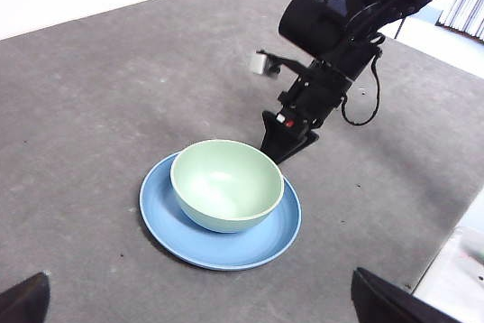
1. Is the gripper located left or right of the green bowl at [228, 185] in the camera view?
left
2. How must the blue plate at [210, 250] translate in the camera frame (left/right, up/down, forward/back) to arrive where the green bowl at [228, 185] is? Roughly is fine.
right 25mm, up 75mm and forward 68mm
